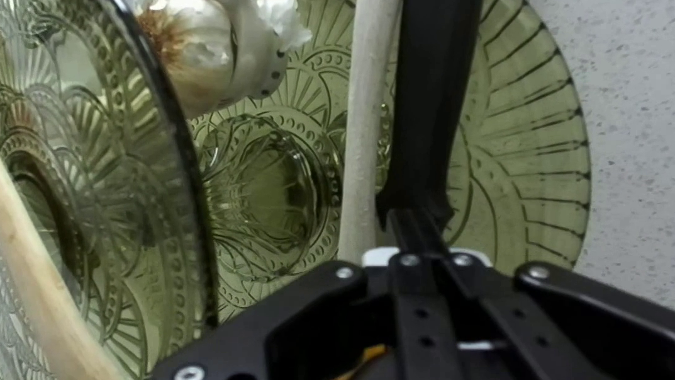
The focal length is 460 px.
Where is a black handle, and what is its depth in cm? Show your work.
Position in the image: (436, 77)
Opposite edges: (395, 88), (463, 98)
Span in pixels = sqrt((463 - 395)^2 + (98 - 88)^2) = 69 px
Physical span: about 2.7 cm
Depth = focal length * physical span / span in pixels = 460 * 2.7 / 69 = 18.0 cm
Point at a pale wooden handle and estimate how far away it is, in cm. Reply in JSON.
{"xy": [364, 115], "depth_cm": 18.3}
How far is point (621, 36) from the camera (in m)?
0.248
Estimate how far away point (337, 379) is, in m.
0.117
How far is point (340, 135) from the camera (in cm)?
23.4
